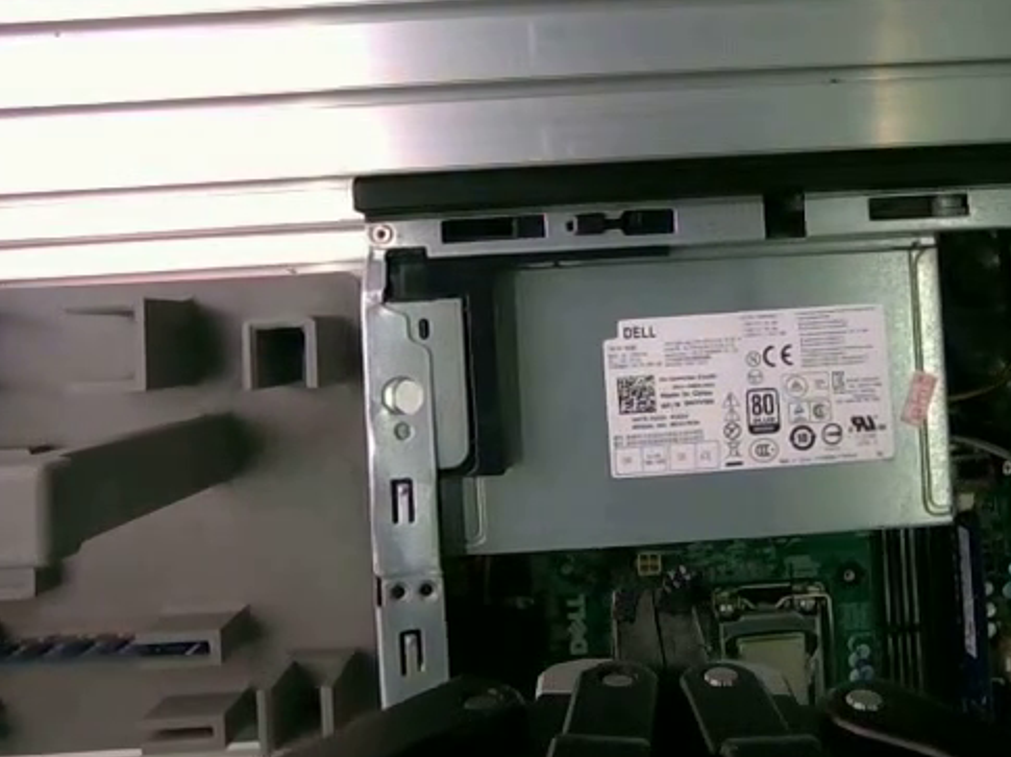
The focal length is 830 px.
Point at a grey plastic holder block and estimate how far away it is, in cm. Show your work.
Pixel: (167, 349)
Edge pixels: (134, 306), (138, 391)
Apparent size = sqrt((138 - 134)^2 + (391 - 306)^2) = 85 px
Actual size: about 3.5 cm
Depth = focal length * actual size / apparent size = 830 * 3.5 / 85 = 34.2 cm
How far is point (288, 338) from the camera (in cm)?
35.2
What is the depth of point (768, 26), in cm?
38.8
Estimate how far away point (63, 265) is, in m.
0.38
